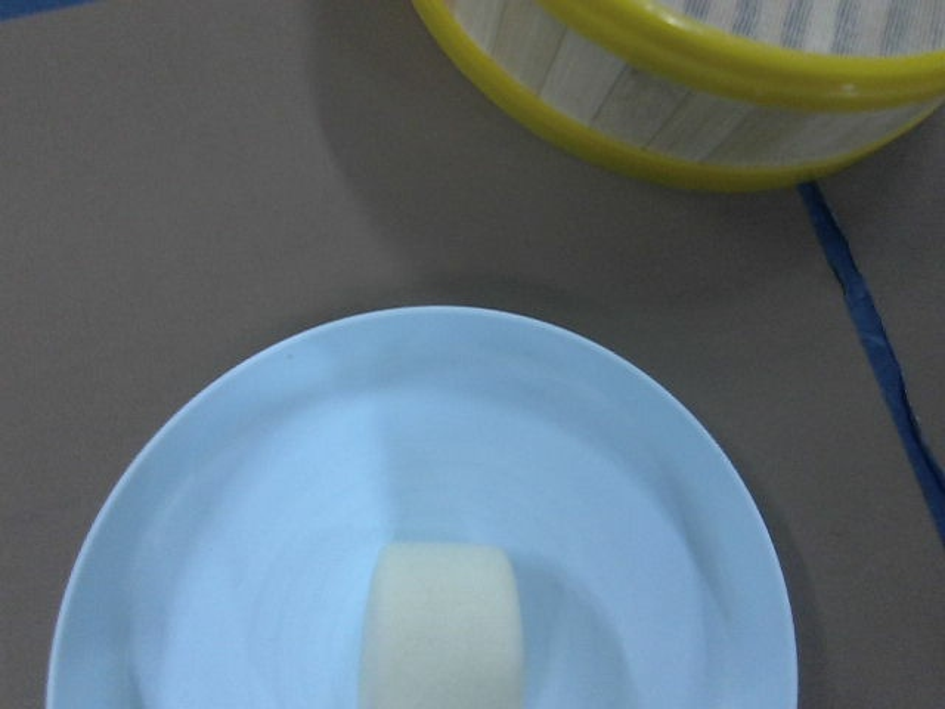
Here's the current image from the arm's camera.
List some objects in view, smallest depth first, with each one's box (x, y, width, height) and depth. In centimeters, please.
- yellow rimmed basket: [413, 0, 532, 191]; 17.3 cm
- light blue plate: [47, 307, 750, 402]; 18.4 cm

